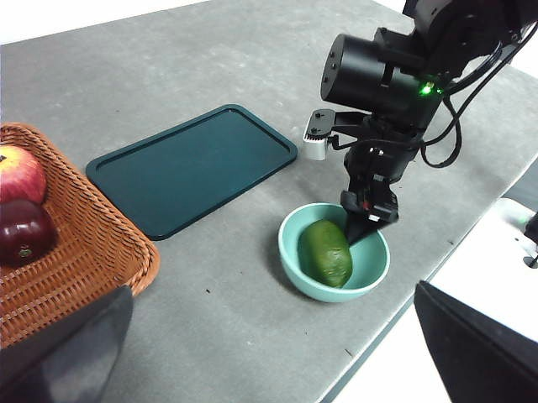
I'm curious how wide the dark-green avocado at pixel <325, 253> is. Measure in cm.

4.5 cm

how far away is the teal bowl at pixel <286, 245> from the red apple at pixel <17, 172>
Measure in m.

0.295 m

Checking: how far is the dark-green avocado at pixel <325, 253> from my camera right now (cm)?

40.8 cm

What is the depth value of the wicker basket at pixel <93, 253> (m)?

0.414 m

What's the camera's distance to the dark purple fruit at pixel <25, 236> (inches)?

14.6 in

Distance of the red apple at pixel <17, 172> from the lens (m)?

0.399 m

